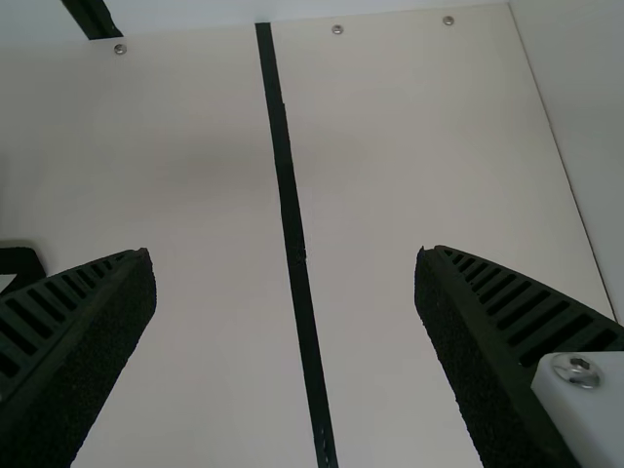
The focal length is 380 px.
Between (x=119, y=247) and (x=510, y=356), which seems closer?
(x=510, y=356)

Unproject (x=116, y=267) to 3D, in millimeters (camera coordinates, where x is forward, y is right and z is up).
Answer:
(101, -52, -9)

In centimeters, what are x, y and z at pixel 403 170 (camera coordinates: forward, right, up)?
(41.7, 9.8, 6.9)

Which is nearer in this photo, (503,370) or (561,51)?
(503,370)

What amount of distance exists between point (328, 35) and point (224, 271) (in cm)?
30.6

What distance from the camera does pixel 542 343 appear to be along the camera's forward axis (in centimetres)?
7.2

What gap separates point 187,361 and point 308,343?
0.113 meters

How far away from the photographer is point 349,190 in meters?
0.407

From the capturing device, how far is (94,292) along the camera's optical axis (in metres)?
0.090

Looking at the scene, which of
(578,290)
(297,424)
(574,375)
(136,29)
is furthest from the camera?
(136,29)

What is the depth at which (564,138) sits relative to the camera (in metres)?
0.428

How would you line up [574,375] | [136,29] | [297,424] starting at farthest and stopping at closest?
1. [136,29]
2. [297,424]
3. [574,375]

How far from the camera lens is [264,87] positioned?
0.436m

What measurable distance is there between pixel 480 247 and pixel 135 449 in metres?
0.379

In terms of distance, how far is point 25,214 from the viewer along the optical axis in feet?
1.258

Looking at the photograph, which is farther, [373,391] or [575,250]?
[575,250]

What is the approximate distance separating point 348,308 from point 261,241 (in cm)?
10.9

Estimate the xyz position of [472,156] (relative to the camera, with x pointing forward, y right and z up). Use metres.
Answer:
(0.426, 0.178, 0.086)

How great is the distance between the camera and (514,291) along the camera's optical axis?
0.286 feet

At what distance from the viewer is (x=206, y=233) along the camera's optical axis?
38.7 cm

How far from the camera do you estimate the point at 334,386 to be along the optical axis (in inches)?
13.93

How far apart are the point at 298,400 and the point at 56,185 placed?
0.327 m

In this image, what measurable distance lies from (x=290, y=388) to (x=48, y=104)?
0.398 m
